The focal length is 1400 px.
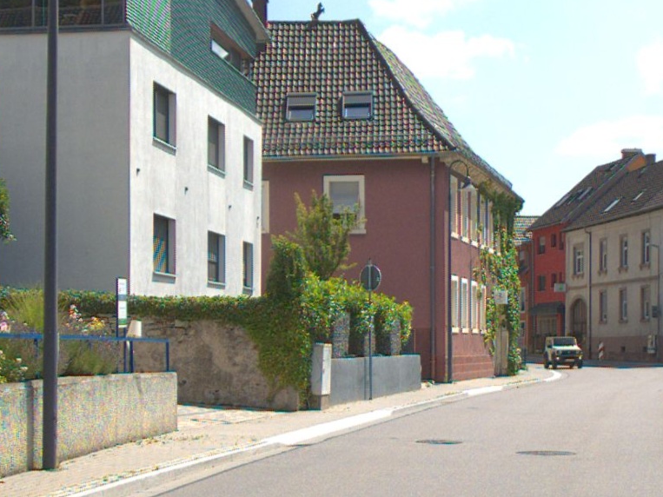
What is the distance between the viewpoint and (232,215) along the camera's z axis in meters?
38.8

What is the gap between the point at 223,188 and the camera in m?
37.9

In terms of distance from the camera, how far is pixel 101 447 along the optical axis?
16.8 meters

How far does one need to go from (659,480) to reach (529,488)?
179 centimetres

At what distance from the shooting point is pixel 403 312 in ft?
131

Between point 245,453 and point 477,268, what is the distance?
35.6 metres

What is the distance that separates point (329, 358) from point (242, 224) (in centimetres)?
1194

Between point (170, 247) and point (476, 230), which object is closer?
point (170, 247)

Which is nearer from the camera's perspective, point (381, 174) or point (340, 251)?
point (340, 251)

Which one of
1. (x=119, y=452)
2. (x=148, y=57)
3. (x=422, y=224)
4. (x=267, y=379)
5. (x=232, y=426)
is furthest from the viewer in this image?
(x=422, y=224)

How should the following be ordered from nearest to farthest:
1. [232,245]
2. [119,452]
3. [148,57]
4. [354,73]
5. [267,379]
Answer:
[119,452] < [267,379] < [148,57] < [232,245] < [354,73]

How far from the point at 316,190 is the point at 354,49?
6605mm

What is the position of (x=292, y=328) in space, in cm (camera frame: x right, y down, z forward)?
(-77, 151, 2774)

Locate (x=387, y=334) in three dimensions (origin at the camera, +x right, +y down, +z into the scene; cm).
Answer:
(151, 223, 3799)

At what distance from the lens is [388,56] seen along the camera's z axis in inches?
2197

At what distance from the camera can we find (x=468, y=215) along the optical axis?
51457mm

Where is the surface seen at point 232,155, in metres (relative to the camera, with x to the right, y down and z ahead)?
(-2.70, -2.42, 38.93)

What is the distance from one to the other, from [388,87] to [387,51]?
7.40 metres

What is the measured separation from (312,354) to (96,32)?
8.21 metres

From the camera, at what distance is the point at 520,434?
22.0m

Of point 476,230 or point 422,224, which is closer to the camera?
point 422,224

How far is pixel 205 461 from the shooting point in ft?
52.7

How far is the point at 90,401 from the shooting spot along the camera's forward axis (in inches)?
644
